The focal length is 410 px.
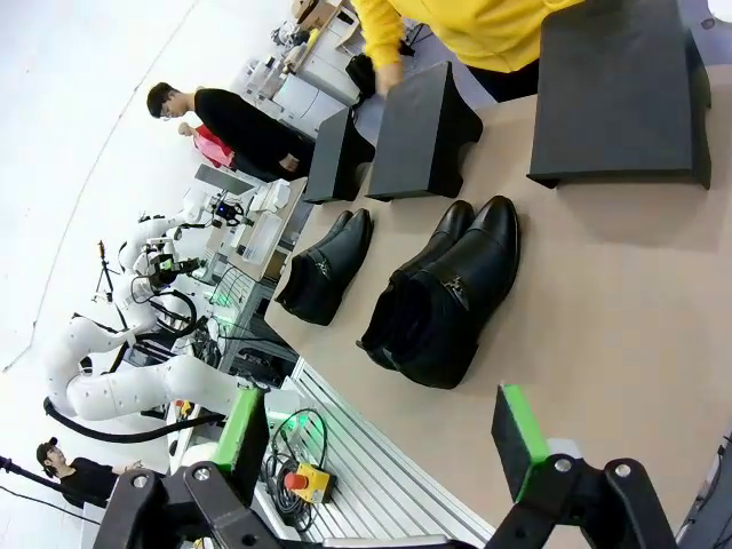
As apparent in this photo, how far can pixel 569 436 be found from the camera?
1.183ft

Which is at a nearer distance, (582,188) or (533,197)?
(582,188)

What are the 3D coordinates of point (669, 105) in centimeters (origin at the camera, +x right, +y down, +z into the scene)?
(29.3, -17.1, 30.0)

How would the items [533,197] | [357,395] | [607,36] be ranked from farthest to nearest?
1. [357,395]
2. [533,197]
3. [607,36]

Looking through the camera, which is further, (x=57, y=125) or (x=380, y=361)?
(x=57, y=125)

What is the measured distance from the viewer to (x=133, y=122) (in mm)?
4055

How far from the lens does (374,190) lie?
0.797m

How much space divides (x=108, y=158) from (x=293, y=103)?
7.540ft

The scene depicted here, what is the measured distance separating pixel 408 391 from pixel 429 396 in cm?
4.5

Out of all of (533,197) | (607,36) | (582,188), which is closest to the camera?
(607,36)

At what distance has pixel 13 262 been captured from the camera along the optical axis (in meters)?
3.751

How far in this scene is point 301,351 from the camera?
93.1cm

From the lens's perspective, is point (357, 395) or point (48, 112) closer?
point (357, 395)

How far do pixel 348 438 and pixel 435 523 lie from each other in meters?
0.336

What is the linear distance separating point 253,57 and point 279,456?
15.658 ft

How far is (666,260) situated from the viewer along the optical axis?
1.104ft

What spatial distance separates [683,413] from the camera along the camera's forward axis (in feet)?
0.891

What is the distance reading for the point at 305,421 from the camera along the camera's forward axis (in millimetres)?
1064

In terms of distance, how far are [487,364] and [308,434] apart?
695 millimetres

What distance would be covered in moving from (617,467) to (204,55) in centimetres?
528.2

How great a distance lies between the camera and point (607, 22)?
35.9cm

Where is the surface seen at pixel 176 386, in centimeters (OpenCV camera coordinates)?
(-46.4, 25.2, 91.8)

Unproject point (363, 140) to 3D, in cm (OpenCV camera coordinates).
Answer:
(-1.1, -37.2, 104.4)
